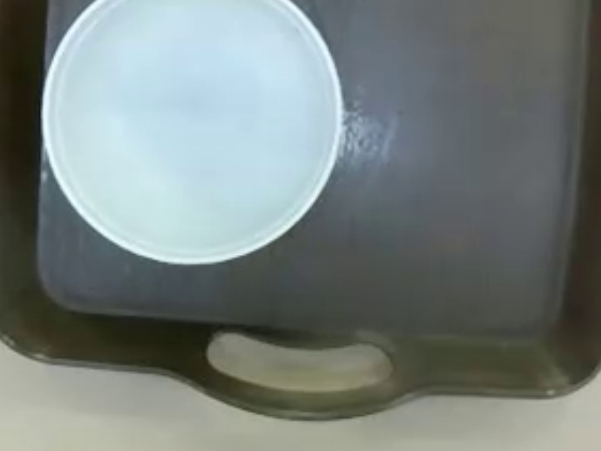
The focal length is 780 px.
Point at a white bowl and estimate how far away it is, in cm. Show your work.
Pixel: (194, 97)
Edge pixels: (44, 114), (342, 114)
Apparent size = 342 − 44 = 298 px
Actual size ≈ 11.7 cm
Depth = focal length × actual size / apparent size = 780 × 11.7 / 298 = 30.6 cm
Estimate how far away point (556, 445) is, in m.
0.367
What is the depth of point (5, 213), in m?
0.336
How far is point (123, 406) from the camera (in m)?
0.373
